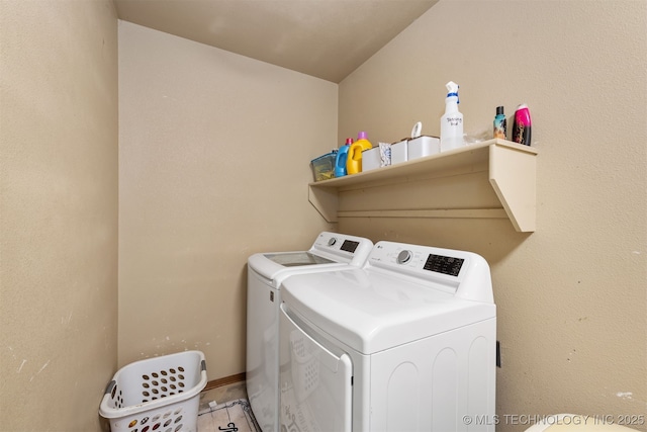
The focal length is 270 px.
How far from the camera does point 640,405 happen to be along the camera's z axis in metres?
0.83

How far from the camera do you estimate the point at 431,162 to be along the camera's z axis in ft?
4.17

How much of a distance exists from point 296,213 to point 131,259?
118cm

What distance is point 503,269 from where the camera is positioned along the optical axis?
1.19 m

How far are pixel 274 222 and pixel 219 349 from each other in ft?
3.37

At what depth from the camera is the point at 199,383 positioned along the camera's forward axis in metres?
1.49

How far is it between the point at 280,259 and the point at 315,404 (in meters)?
0.98

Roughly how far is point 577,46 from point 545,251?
2.52 feet

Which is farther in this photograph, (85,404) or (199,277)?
(199,277)

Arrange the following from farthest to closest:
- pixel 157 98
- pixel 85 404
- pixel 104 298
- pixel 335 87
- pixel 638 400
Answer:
pixel 335 87 → pixel 157 98 → pixel 104 298 → pixel 85 404 → pixel 638 400

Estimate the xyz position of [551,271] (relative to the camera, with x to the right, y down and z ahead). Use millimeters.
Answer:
(888, 217, 1043)

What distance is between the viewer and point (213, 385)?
1.95 meters

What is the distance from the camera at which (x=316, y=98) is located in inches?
92.9

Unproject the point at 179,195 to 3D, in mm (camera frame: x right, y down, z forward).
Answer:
(-997, -140, 1854)

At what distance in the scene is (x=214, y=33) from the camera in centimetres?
181

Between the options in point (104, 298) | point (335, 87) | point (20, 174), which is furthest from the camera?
point (335, 87)

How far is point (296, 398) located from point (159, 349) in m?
1.29

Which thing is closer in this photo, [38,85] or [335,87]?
[38,85]

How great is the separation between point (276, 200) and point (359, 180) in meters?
0.71

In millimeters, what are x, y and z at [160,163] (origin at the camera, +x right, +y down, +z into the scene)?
(-1094, -352, 1795)

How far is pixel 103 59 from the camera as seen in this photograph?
1.35 meters

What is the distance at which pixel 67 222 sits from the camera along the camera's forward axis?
2.95 feet

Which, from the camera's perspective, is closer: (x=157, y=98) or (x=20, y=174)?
(x=20, y=174)
